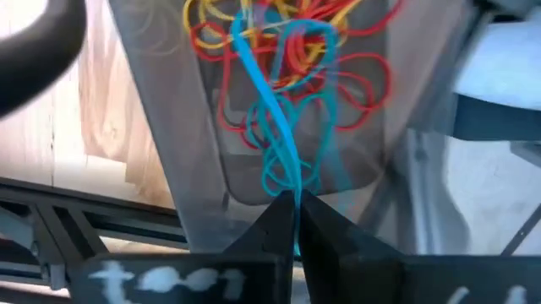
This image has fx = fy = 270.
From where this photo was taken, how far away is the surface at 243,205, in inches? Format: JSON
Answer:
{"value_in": 8.2}
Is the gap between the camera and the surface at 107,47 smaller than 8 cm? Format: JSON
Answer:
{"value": false}
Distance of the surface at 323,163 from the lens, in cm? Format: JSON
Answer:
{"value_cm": 20.5}
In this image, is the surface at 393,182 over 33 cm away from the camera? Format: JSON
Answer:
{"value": false}
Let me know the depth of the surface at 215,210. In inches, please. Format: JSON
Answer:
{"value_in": 8.1}
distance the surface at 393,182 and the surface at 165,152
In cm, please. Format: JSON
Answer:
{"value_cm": 16.7}
